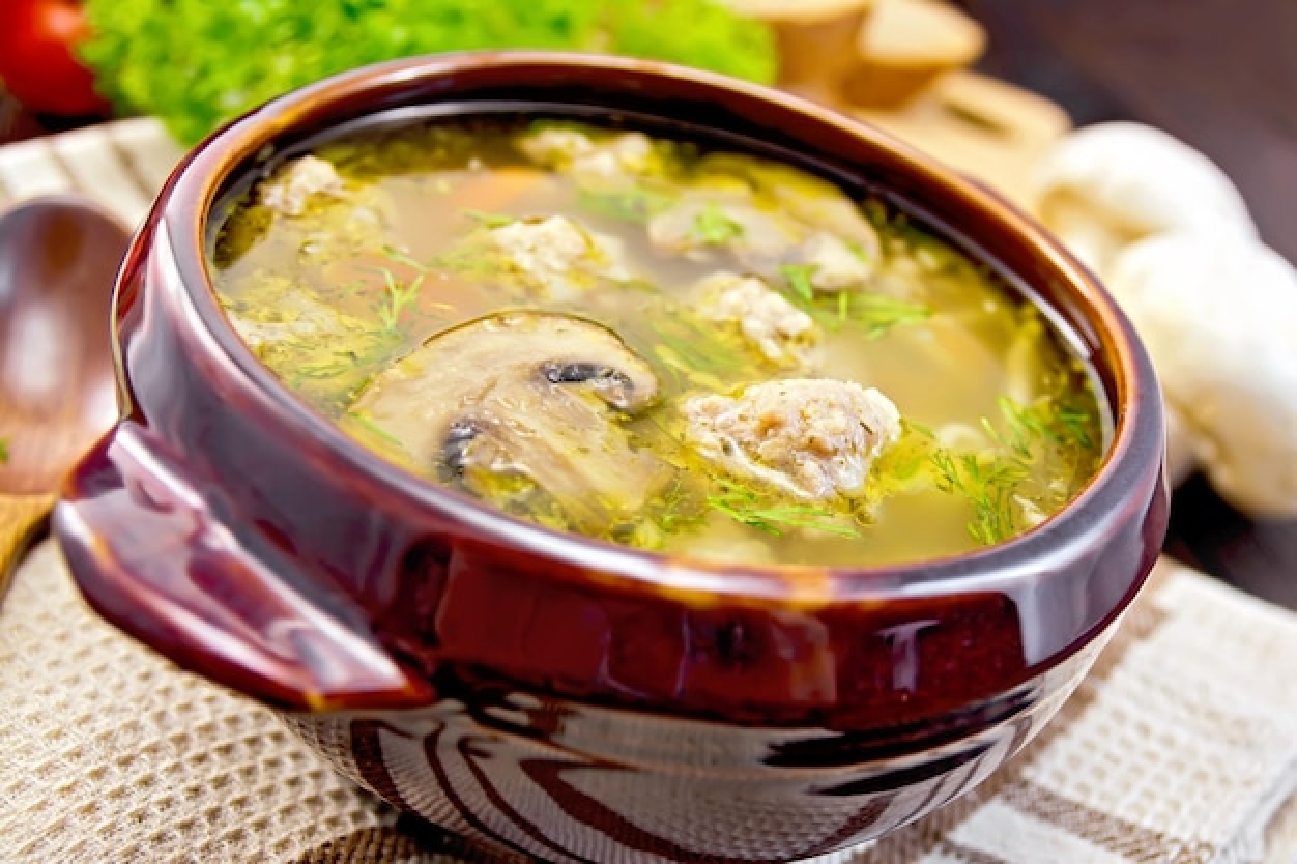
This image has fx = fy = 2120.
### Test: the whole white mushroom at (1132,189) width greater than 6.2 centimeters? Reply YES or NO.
NO

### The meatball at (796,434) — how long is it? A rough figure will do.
3 centimeters

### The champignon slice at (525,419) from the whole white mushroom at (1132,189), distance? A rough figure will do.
25 centimeters

